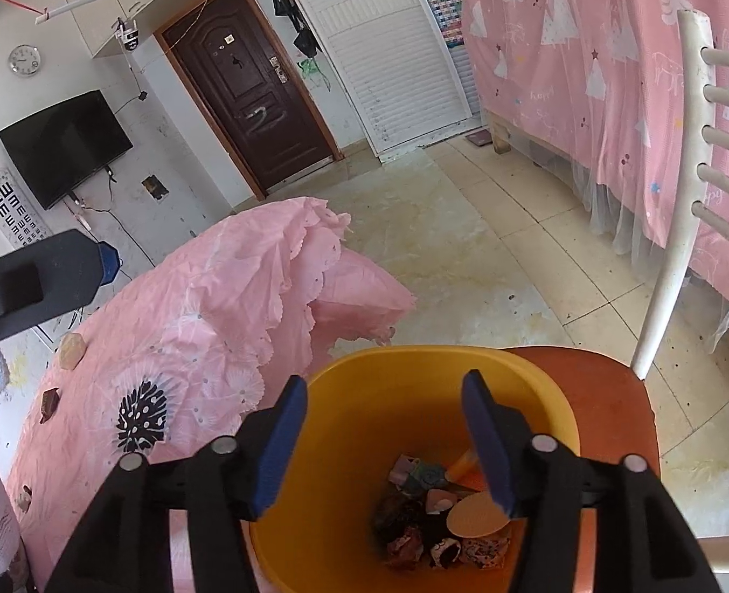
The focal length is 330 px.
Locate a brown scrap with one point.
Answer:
[49,399]

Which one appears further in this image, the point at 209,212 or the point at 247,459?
the point at 209,212

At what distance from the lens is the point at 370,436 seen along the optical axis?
328 mm

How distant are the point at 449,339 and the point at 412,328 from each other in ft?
0.488

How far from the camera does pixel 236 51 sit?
208.8 centimetres

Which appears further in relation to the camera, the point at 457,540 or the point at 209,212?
the point at 209,212

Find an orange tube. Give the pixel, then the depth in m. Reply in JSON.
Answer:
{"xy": [464, 465], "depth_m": 0.347}

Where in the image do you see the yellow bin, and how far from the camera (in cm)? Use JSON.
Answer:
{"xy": [337, 567], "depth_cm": 23.3}

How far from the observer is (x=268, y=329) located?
258 millimetres

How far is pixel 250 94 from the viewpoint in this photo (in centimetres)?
236.9

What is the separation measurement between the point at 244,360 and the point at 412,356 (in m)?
0.132

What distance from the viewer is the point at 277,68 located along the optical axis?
2.248 m

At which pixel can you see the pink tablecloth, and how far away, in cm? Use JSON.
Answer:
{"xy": [202, 341], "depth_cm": 19.5}

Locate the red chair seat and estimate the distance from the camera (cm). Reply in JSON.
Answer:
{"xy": [612, 416], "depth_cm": 30.4}

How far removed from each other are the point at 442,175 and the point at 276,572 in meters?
1.938

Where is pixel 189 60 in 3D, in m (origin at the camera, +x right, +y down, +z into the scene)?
(-1.552, -2.040, 2.017)

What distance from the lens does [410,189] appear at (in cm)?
183.8

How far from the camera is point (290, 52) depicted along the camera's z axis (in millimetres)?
2133

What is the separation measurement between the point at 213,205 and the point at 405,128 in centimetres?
176.7

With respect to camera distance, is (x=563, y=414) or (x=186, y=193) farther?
(x=186, y=193)

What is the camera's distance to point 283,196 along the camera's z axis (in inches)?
107.99

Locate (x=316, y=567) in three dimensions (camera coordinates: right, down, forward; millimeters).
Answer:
(-45, 232, 211)
